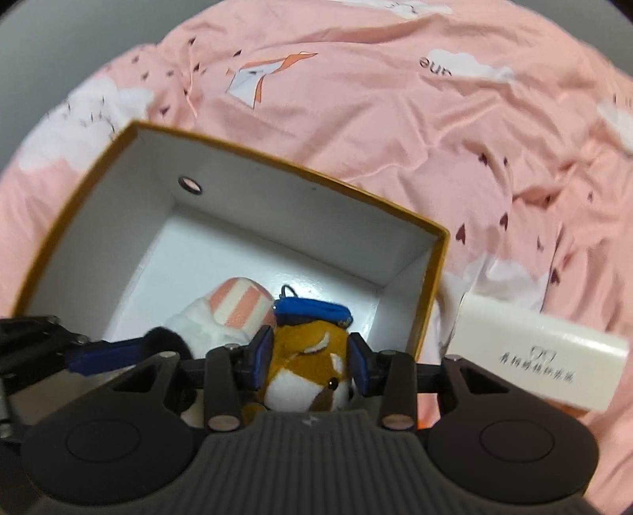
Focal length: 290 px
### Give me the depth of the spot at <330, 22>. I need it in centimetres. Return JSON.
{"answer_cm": 26.6}

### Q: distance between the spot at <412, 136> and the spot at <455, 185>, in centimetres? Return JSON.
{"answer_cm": 6.3}

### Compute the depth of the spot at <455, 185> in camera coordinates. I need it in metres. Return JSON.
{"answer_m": 0.186}

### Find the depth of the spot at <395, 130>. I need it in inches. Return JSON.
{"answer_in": 8.7}

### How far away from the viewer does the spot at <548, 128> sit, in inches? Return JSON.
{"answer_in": 7.8}

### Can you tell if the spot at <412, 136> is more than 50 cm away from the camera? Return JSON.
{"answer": false}

